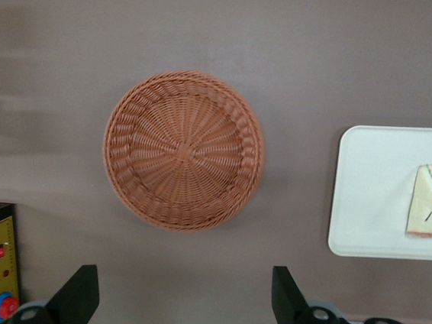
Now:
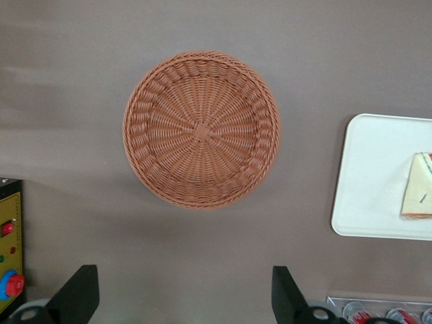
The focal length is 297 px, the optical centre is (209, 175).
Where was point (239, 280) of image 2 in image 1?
[232, 301]
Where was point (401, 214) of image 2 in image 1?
[407, 232]
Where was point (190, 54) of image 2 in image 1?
[166, 75]
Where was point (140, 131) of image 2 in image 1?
[122, 154]
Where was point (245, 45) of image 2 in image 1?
[226, 60]
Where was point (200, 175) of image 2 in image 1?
[185, 196]
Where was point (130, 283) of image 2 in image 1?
[122, 304]
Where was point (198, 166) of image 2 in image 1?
[183, 187]
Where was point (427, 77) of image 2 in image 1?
[428, 83]
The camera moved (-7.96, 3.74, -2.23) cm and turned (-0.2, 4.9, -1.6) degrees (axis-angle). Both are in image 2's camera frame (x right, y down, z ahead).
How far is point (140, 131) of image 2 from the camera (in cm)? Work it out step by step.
In image 1: (122, 154)
Lens distortion: small
Without the rotation = (122, 154) rotated by (0.2, -4.9, 1.6) degrees = (94, 149)
Disparity in x = 94 - 140 = -46 px
Pixels from centre = 94 - 209 = -115 px
Depth = (focal length · move right - pixels from centre · move ahead) / disparity = (297 · (-7.96) - (-115) · (-2.23)) / (-46) = (-2364.12 - 256.45) / (-46) = -2620.57 / (-46) = 57.0 cm
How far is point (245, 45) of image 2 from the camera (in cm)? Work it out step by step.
In image 1: (226, 60)
Lens distortion: small
Without the rotation = (226, 60) rotated by (0.2, -4.9, 1.6) degrees = (204, 59)
Disparity in x = 204 - 245 = -41 px
Pixels from centre = 204 - 209 = -5 px
Depth = (focal length · move right - pixels from centre · move ahead) / disparity = (297 · (-7.96) - (-5) · (-2.23)) / (-41) = (-2364.12 - 11.15) / (-41) = -2375.27 / (-41) = 57.9 cm
